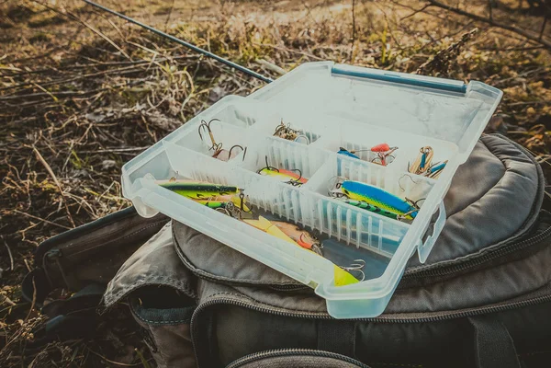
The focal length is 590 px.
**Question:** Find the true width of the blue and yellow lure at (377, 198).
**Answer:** Approx. 2.1 cm

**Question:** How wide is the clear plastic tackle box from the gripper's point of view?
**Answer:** Approx. 25.3 cm

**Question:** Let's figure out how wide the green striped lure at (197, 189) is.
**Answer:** Approx. 1.7 cm

